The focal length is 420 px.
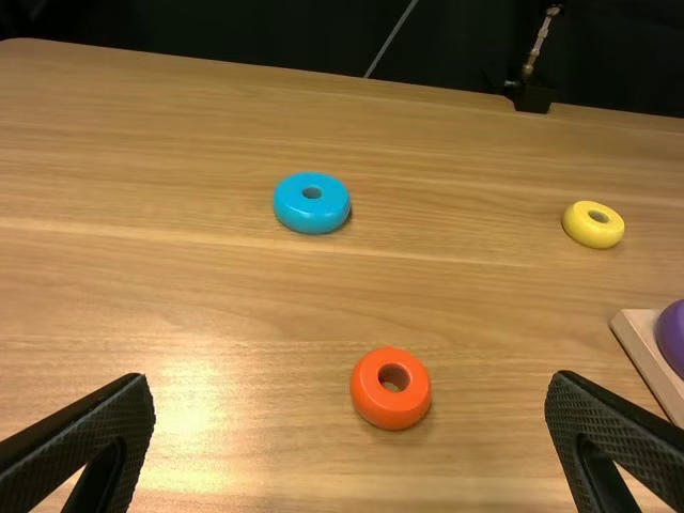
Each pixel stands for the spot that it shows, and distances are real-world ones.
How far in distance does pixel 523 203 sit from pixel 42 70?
54.3cm

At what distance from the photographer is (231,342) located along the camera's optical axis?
244 mm

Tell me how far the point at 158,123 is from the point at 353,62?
336mm

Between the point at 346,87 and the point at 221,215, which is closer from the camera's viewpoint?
the point at 221,215

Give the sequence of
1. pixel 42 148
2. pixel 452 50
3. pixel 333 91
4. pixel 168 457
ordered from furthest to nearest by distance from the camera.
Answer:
1. pixel 452 50
2. pixel 333 91
3. pixel 42 148
4. pixel 168 457

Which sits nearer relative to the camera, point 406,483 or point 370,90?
point 406,483

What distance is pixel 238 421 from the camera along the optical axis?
211 mm

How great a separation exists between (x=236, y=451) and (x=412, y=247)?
0.192m

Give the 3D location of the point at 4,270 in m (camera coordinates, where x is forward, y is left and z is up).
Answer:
(0.261, 0.215, -0.010)

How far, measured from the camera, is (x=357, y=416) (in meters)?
0.220

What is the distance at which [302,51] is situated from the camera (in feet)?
2.032

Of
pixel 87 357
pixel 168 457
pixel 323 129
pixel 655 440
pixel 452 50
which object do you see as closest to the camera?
pixel 655 440

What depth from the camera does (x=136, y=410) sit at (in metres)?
0.075

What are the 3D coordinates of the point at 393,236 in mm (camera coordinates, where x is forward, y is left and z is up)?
(333, -38, 14)

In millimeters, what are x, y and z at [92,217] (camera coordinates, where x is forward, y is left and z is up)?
(306, 187, 27)

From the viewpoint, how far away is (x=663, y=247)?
1.207 feet

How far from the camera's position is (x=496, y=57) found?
644 millimetres

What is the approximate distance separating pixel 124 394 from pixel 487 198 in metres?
0.370

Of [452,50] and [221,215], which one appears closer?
[221,215]

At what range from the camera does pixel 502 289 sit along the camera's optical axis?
305 mm

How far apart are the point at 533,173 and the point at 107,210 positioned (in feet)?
1.314

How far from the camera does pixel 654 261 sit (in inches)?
13.85

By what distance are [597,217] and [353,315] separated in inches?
9.69
